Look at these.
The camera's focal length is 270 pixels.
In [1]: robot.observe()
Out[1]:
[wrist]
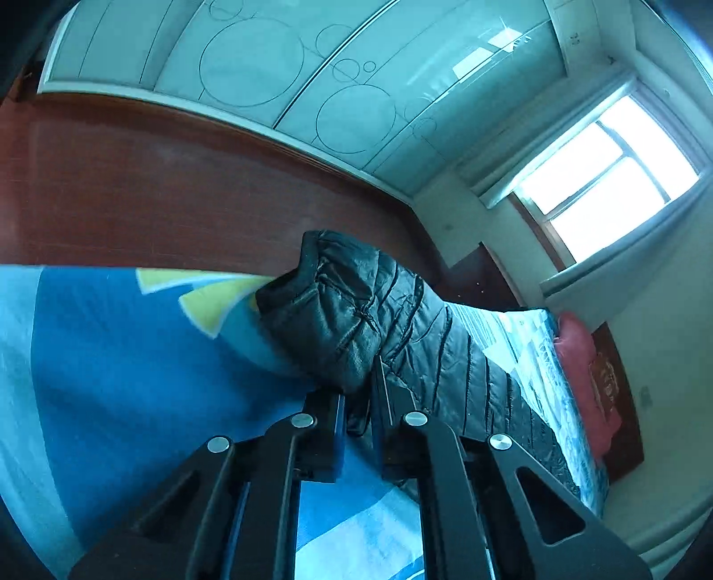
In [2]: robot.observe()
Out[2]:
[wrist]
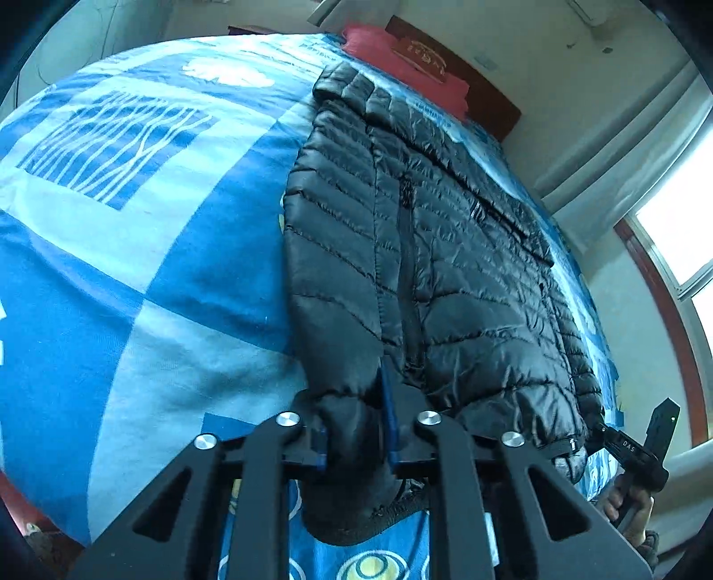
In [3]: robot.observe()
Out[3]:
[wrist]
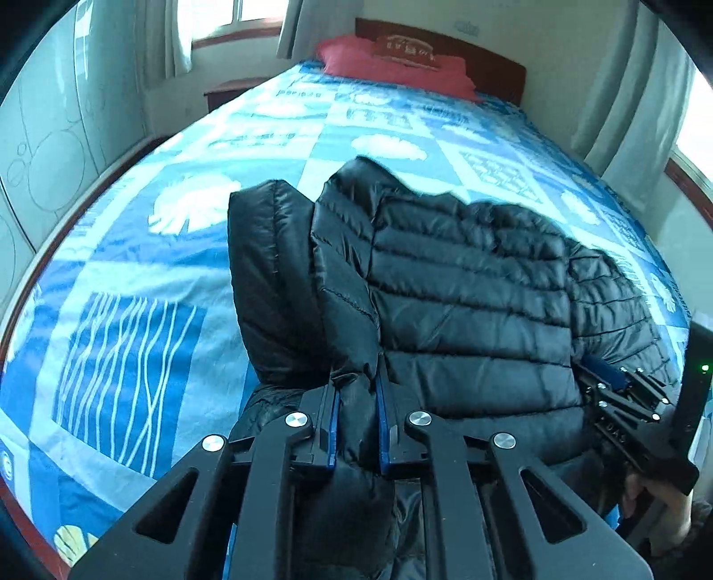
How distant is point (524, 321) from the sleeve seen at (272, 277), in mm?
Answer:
Close to 185 millimetres.
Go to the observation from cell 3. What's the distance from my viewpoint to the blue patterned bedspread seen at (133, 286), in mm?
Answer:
It's roughly 196 millimetres from the lens.
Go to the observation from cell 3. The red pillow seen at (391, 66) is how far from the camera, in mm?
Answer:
Close to 962 millimetres.
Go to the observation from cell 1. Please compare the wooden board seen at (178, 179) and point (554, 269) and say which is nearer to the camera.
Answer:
I'd say the wooden board seen at (178, 179).
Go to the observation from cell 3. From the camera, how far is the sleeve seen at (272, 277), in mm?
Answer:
Somewhere near 126 millimetres.
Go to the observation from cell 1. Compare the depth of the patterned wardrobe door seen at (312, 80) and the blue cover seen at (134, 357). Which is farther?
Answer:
The farther one is the patterned wardrobe door.
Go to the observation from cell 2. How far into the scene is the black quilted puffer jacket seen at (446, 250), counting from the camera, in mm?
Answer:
Close to 217 millimetres.
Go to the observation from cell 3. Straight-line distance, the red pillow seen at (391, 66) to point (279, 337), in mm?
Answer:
They're about 1436 millimetres apart.
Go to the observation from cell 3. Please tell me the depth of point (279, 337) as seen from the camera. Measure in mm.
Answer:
It's roughly 132 millimetres from the lens.
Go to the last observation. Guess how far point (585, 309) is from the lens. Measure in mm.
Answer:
Point (585, 309) sits about 202 millimetres away.
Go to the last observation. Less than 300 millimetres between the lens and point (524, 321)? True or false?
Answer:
true
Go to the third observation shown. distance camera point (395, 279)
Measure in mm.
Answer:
About 193 millimetres from the camera.
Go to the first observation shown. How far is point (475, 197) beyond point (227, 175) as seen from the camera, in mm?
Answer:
Looks like 839 millimetres.
